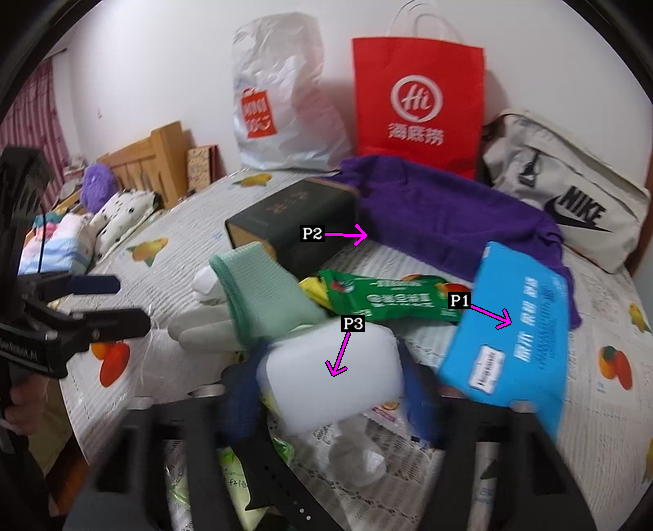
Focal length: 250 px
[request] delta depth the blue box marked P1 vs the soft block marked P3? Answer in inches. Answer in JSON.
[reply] {"result_in": 1.4}
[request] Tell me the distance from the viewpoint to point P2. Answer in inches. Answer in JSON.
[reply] {"result_in": 11.3}
